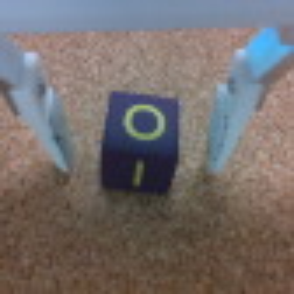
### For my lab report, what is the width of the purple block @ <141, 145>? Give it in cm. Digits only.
3.2

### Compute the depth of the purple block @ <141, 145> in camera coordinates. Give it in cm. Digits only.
16.1

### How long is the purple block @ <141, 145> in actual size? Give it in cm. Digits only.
4.6

